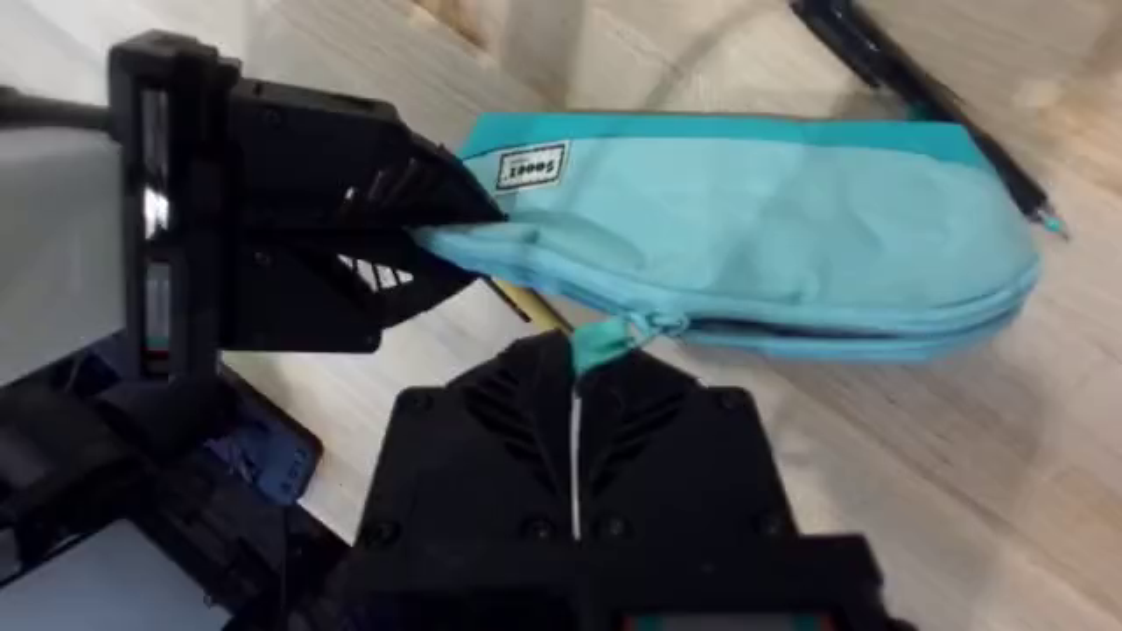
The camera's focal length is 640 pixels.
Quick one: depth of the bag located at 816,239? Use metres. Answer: 0.207
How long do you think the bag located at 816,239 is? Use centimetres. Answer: 19.6
